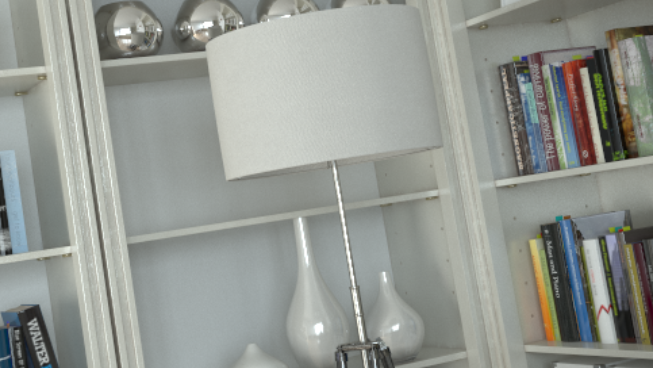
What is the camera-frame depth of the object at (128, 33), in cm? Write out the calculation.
Edges: (96, 30), (163, 30)
Actual span across the line of sight: about 16.0 cm
Apparent span = 163 - 96 = 67 px
Focal length: about 1200 px
Distance = focal length * actual span / apparent span = 1200 * 16.0 / 67 = 286.6 cm
